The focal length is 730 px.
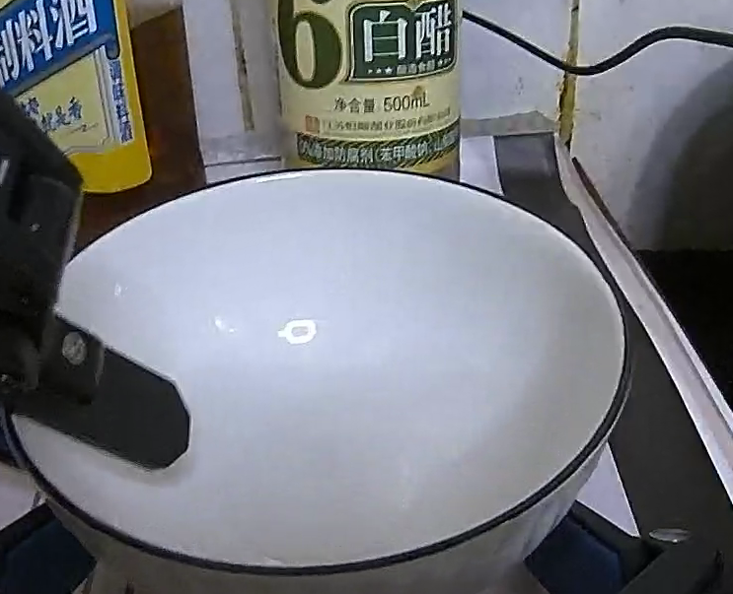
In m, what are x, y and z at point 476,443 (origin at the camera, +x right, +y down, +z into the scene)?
(0.022, 0.030, 0.146)

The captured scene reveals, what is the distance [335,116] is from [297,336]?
0.093m

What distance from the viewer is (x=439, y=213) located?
0.165 m

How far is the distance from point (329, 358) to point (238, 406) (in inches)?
0.96

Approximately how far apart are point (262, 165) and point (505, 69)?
0.392ft

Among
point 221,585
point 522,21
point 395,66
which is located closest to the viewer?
point 221,585

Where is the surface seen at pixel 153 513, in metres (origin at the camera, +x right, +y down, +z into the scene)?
(-0.039, 0.040, 0.128)

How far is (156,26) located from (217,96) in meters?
0.086

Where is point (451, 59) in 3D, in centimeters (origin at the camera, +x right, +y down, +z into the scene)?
(2.9, -7.9, 23.5)

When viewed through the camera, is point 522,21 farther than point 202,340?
Yes

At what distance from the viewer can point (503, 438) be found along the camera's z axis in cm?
14.2

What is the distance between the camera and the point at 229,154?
324mm

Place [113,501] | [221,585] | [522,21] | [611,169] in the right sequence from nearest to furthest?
[221,585] → [113,501] → [522,21] → [611,169]

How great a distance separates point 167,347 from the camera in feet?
0.518

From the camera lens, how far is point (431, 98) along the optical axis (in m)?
0.236

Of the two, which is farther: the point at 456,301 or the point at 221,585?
the point at 456,301

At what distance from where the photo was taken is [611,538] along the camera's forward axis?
10.2cm

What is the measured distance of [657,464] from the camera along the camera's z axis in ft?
0.597

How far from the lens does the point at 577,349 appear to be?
0.439 feet

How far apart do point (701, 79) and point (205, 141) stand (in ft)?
0.801

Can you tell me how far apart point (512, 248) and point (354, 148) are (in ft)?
0.328

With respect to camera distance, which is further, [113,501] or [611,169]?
[611,169]

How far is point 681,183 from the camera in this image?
0.354 metres
